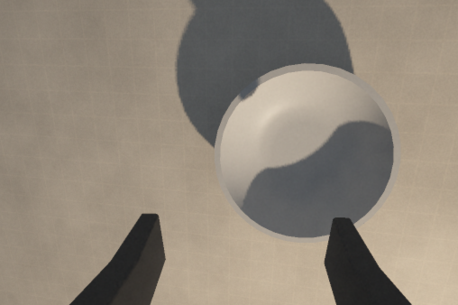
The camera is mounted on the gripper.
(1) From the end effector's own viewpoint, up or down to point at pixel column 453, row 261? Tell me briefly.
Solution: Shift down, then it points at pixel column 453, row 261.
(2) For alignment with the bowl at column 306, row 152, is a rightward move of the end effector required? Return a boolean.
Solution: true
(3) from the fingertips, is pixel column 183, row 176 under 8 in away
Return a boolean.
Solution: true
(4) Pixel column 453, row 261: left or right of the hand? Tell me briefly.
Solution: Right, I think.
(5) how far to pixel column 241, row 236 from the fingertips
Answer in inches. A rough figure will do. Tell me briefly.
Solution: Around 3 in, I'd say.
